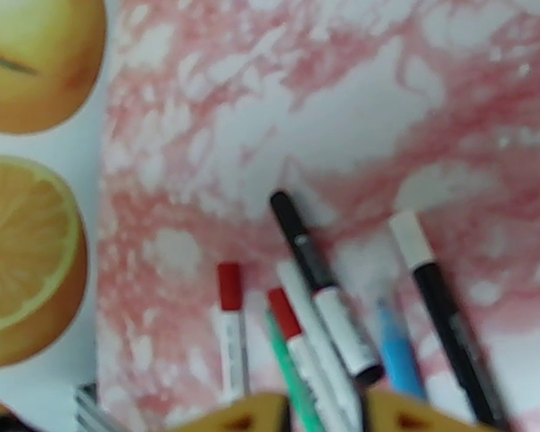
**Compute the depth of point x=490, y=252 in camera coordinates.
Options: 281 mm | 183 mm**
281 mm

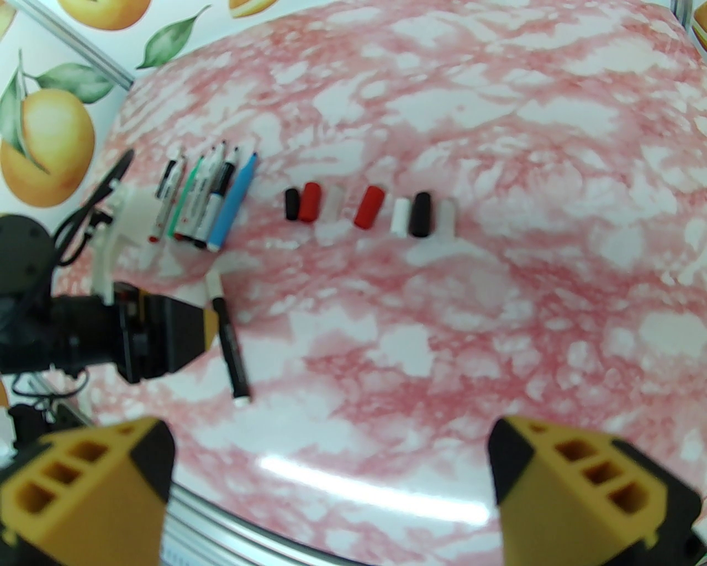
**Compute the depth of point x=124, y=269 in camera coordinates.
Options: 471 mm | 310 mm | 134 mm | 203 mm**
471 mm

